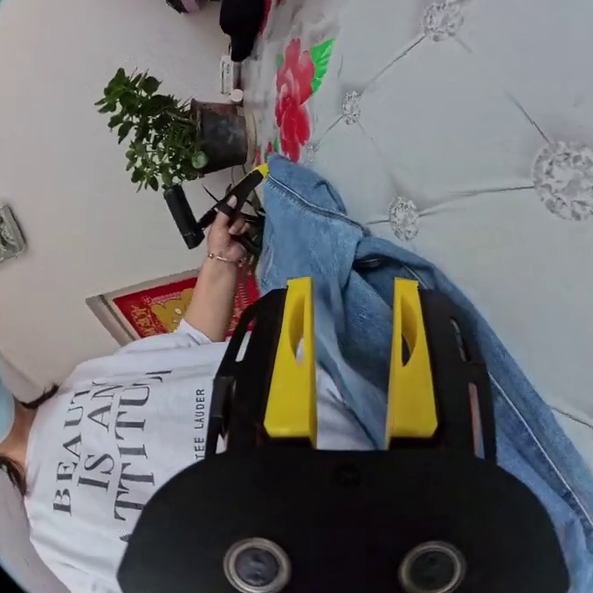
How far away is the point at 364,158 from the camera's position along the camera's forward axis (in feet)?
0.615

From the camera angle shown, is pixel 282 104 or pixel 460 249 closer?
pixel 460 249

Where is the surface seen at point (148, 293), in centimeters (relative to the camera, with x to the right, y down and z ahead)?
(-101.1, -1.0, 155.2)

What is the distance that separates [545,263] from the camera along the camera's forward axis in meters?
0.073

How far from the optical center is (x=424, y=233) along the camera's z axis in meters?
0.147

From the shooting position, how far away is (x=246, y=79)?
63.0 centimetres

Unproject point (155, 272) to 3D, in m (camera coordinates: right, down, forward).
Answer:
(-0.868, -0.138, 1.394)

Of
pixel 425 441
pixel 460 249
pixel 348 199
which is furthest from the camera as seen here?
pixel 348 199

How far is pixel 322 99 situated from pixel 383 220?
17.0 cm

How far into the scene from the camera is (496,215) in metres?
0.093

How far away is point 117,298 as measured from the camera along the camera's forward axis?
151.2 cm

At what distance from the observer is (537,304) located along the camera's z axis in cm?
8.1

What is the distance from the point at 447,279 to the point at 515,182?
7.3 cm

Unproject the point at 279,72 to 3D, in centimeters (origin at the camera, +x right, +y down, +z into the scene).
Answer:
(-4.9, -39.2, 33.0)

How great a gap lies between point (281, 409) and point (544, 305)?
0.402 ft

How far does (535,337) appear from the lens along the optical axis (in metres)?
0.084

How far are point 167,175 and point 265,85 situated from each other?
30.8 cm

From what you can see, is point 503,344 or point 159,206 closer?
point 503,344

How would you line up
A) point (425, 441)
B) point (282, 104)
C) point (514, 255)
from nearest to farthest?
point (425, 441) < point (514, 255) < point (282, 104)

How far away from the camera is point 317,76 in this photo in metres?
0.217

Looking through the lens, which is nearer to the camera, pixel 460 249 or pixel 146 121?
pixel 460 249

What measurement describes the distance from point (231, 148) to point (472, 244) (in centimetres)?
69.9

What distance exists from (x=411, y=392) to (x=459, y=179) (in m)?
0.117
